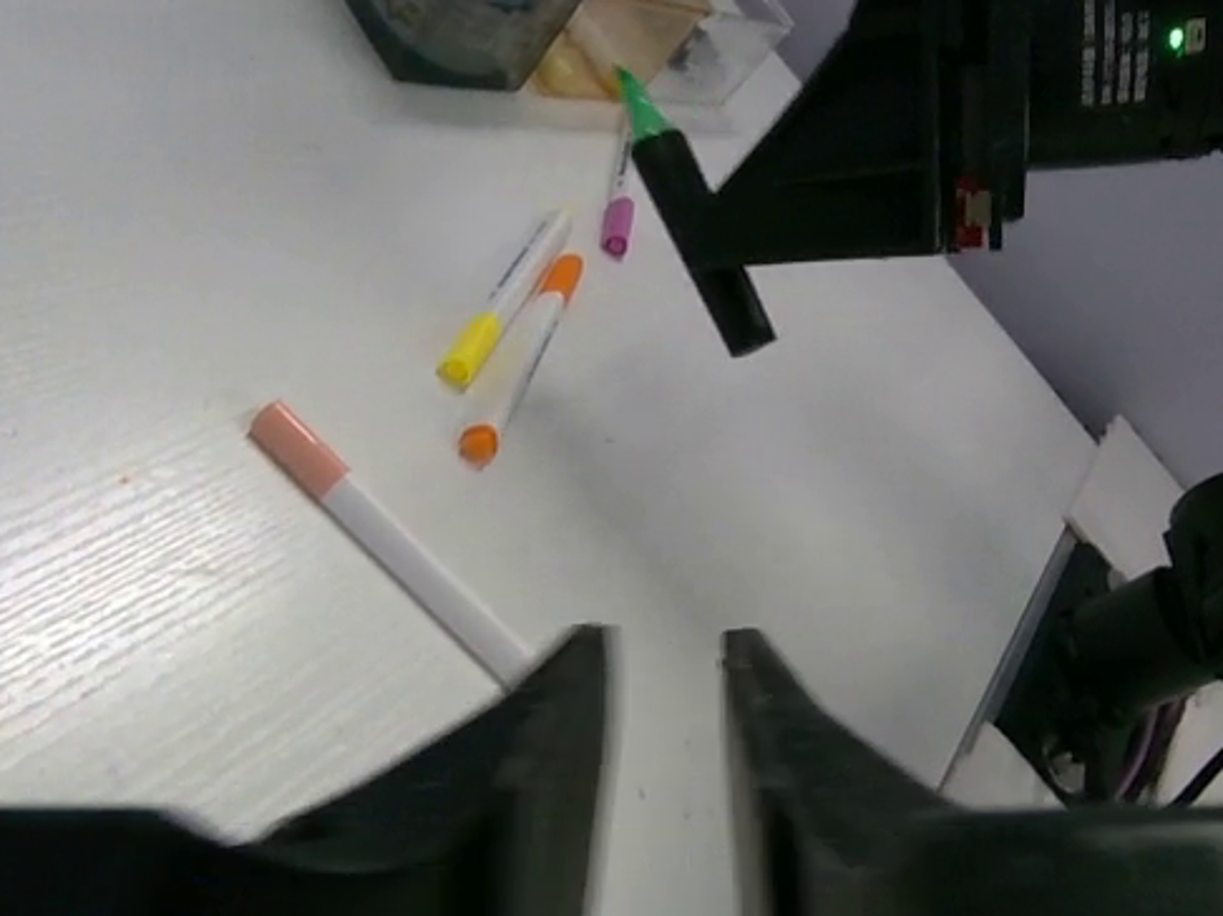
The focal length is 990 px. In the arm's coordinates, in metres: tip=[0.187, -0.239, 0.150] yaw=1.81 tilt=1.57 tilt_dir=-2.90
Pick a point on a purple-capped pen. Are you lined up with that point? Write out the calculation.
Purple-capped pen: pixel (622, 210)
Spot straight below the gripper: (334, 903)
Gap right in the picture ≈ 0.055 m
Gap up in the picture ≈ 0.322 m
Picture right, in the arm's axes = (cos(yaw), sin(yaw)) = (cos(1.81), sin(1.81)) = (-0.237, 0.972)
Picture up, in the arm's axes = (-sin(yaw), cos(yaw)) = (-0.972, -0.237)
Move = gap right × picture right + gap up × picture up = 0.055 × (-0.237, 0.972) + 0.322 × (-0.972, -0.237) = (-0.326, -0.023) m
Target = tip + move = (0.187, -0.239) + (-0.326, -0.023) = (-0.139, -0.262) m
Distance to move = √((-0.326)² + (-0.023)²) = 0.327 m
Lined up (within 0.02 m)? 0.327 ≥ 0.02, so no
